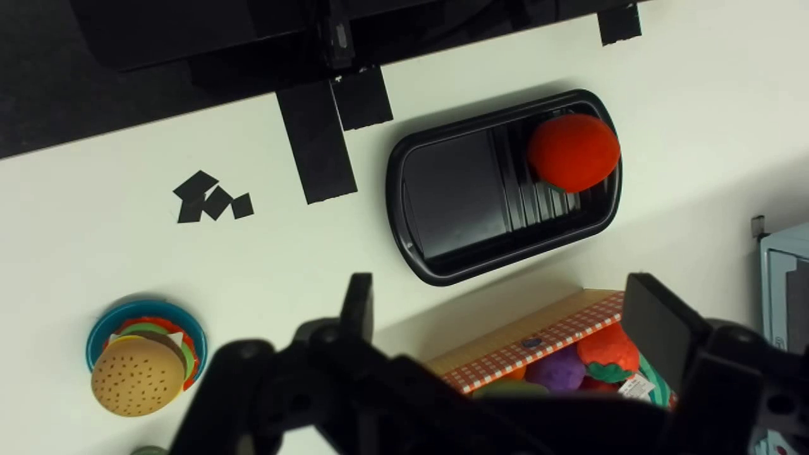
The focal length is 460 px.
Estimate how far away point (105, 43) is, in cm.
37.8
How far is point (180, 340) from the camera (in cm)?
41.4
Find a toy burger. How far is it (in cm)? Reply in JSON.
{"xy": [137, 376], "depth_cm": 37.6}
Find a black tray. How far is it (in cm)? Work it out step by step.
Position in the image: (456, 195)
Opposite edges: (484, 114), (524, 259)
Span in pixels = √((524 - 484)² + (259 - 114)²) = 150 px
True span ≈ 15.6 cm
Depth = focal length × true span / span in pixels = 460 × 15.6 / 150 = 47.8 cm
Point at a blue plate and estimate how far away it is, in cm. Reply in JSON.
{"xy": [103, 325], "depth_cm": 41.9}
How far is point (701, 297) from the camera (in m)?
0.598
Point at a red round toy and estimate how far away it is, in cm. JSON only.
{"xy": [573, 153], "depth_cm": 43.2}
